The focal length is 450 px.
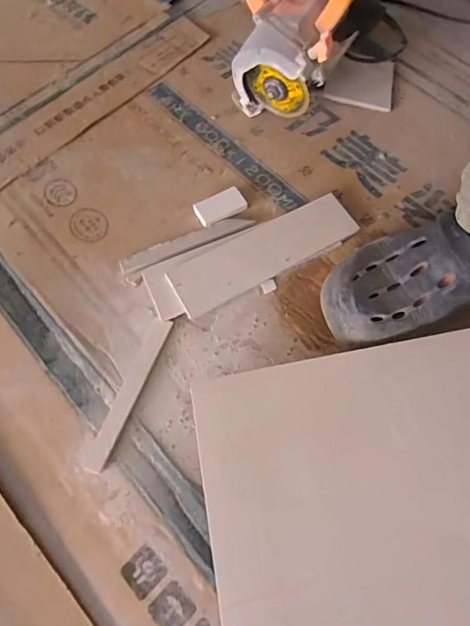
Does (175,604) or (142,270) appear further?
(142,270)

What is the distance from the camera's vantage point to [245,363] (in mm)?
500

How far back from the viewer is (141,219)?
563 millimetres

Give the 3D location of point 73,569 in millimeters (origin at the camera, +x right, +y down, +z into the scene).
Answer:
(-141, 221, 444)

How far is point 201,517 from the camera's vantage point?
45.1cm

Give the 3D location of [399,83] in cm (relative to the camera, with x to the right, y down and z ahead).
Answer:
(26.0, -36.5, 64.8)

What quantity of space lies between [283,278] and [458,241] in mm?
197

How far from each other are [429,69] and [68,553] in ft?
2.606

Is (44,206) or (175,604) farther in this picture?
(44,206)

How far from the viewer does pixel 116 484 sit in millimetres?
459

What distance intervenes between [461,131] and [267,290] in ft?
1.332

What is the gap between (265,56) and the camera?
1.600 ft

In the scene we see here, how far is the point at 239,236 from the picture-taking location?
1.767ft

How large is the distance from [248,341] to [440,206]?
1.045ft

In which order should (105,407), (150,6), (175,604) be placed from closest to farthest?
1. (175,604)
2. (105,407)
3. (150,6)

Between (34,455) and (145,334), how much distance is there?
0.152 metres

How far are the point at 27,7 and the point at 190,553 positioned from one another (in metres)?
0.819

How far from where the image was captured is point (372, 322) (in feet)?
1.479

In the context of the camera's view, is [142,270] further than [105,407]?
Yes

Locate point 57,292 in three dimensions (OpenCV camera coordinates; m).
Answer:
(-0.201, -0.029, 0.528)

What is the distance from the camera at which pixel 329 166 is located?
594 millimetres

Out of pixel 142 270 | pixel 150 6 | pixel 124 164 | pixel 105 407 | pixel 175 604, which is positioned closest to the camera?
pixel 175 604

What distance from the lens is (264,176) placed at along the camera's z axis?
1.921 ft
